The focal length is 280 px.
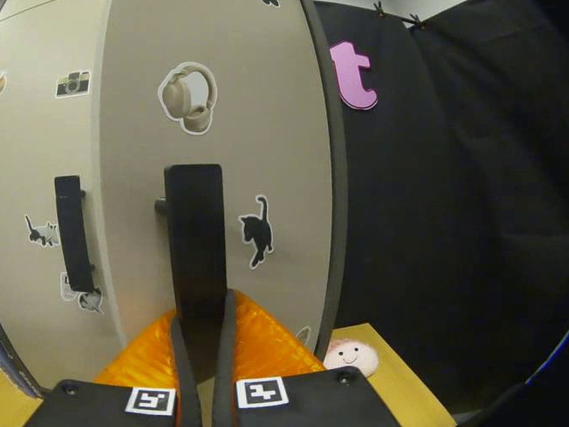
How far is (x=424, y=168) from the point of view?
899 mm

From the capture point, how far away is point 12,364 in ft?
0.785

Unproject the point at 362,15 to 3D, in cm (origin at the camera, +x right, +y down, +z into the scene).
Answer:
(41.9, -89.7, 83.7)

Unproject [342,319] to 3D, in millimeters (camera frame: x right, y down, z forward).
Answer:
(237, 431, 929)

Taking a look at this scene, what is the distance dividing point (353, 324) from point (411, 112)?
0.884m

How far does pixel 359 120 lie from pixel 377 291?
2.191 feet

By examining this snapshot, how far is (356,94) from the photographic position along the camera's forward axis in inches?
33.02

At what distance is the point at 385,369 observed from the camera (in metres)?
0.656

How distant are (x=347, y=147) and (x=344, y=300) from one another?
0.583 metres

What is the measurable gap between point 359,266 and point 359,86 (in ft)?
2.248

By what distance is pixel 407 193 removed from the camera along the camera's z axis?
90.3cm

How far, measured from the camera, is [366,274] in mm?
920

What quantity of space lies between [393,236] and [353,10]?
1022 millimetres

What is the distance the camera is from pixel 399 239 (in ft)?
3.016

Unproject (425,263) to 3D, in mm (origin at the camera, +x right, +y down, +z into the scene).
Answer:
(555, 217, 939)

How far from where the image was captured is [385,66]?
0.853 metres

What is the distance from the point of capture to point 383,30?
850 mm

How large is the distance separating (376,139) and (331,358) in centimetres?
74.8
